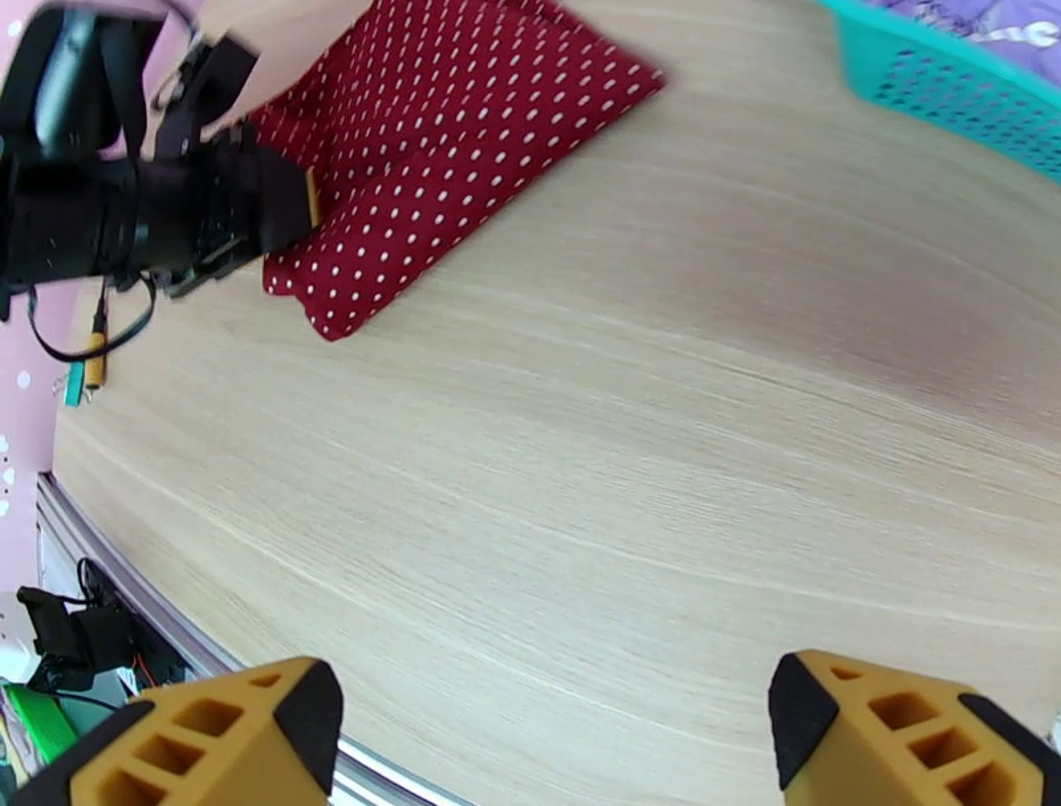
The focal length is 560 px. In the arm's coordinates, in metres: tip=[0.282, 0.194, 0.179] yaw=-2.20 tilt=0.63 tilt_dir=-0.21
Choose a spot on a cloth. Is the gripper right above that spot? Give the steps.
Cloth: pixel (439, 146)
Spot straight below the gripper: (655, 553)
Error right in the picture ≈ -0.104 m
Error up in the picture ≈ 0.215 m
Picture right, in the arm's axes = (cos(yaw), sin(yaw)) = (cos(-2.20), sin(-2.20)) = (-0.589, -0.808)
Picture up, in the arm's axes = (-sin(yaw), cos(yaw)) = (0.808, -0.589)
Move = error right × picture right + error up × picture up = -0.104 × (-0.589, -0.808) + 0.215 × (0.808, -0.589) = (0.235, -0.043) m
Target = tip + move = (0.282, 0.194) + (0.235, -0.043) = (0.517, 0.151) m
Length of the move = √(0.235² + (-0.043)²) = 0.239 m
Lined up (within 0.02 m)? 0.239 ≥ 0.02, so no
